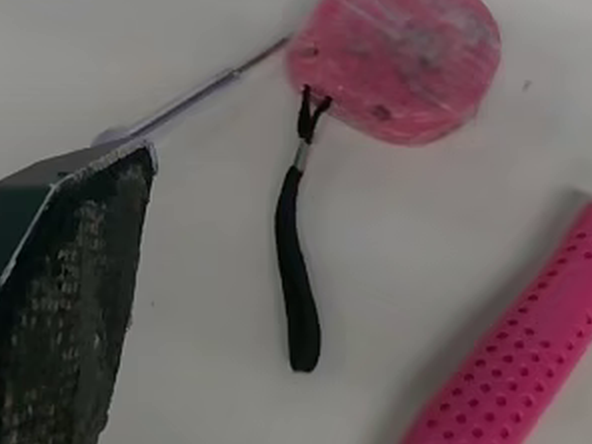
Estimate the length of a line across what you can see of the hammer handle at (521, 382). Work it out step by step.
Real size ~ 2.0 cm
Opposite edges: (478, 347), (548, 403)
Apparent size = sqrt((548 - 478)**2 + (403 - 347)**2) = 90 px
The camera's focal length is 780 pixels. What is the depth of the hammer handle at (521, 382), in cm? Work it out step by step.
Depth = focal length * real size / apparent size = 780 * 2.0 / 90 = 17.3 cm
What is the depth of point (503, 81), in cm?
24.0
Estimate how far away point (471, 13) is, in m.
0.24
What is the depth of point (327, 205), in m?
0.21
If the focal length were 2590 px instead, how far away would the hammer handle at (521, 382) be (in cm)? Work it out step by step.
Depth = focal length * real size / apparent size = 2590 * 2.0 / 90 = 57.6 cm
